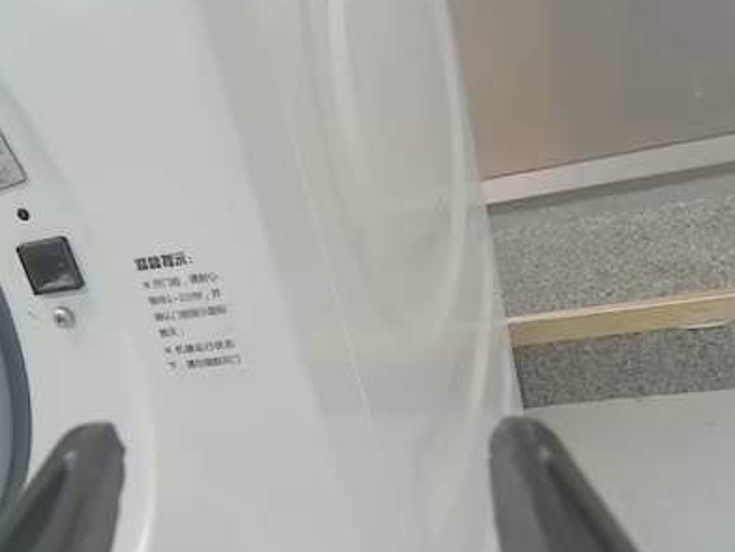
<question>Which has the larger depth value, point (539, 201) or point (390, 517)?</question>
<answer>point (539, 201)</answer>
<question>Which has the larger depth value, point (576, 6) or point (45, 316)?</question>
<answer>point (576, 6)</answer>
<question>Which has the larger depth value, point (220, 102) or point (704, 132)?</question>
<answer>point (704, 132)</answer>
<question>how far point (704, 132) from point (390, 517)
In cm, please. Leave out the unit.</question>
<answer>97.6</answer>
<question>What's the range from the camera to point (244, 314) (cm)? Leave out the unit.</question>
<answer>33.0</answer>
